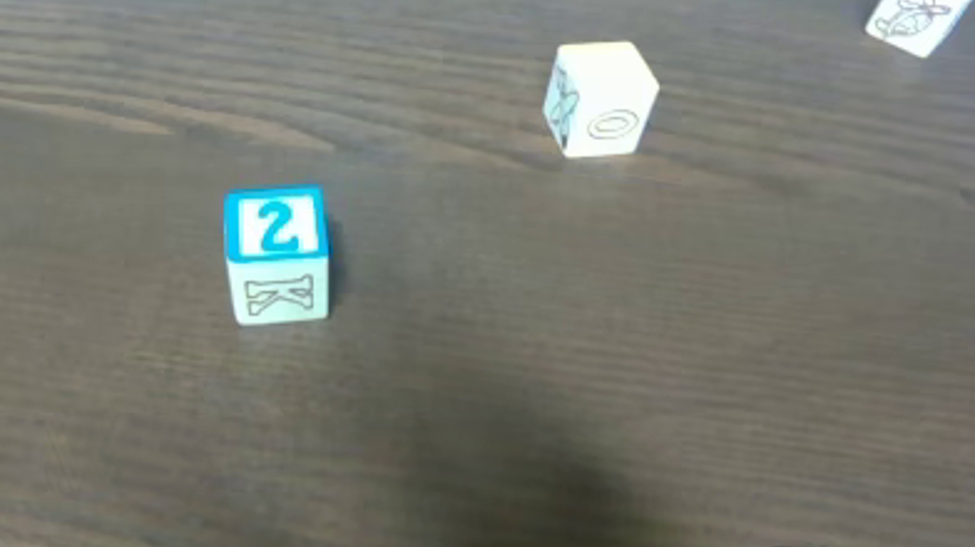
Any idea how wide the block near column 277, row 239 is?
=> 1.2 in
